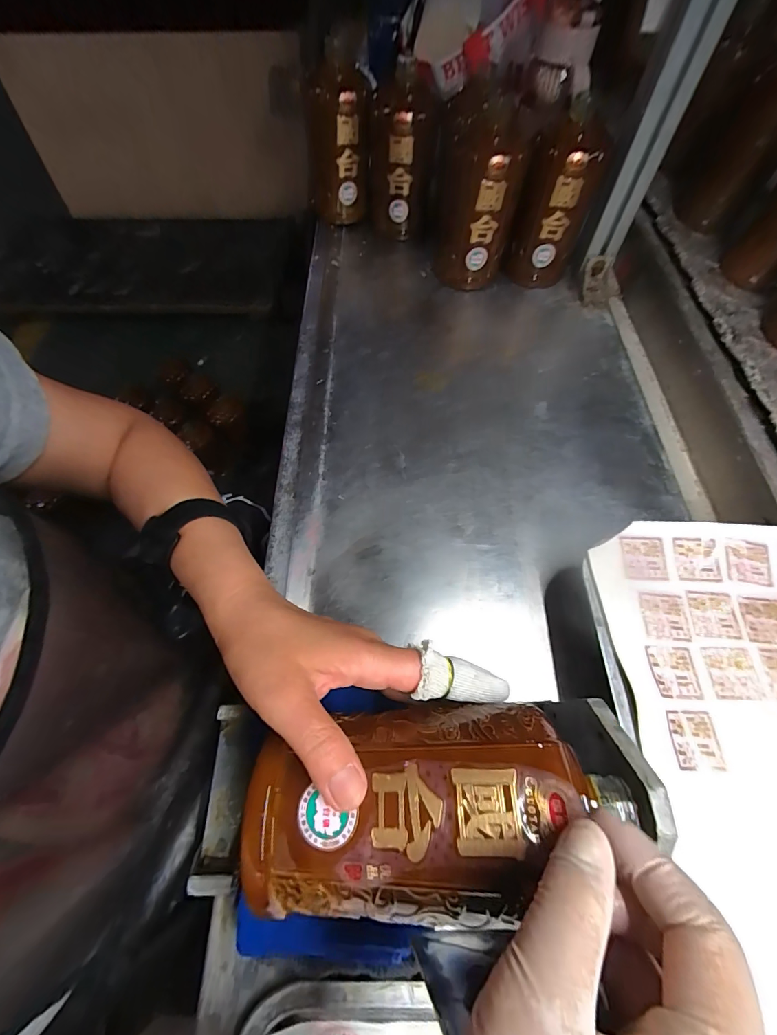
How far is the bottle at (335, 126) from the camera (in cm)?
53.2
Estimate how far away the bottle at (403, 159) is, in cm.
53.4
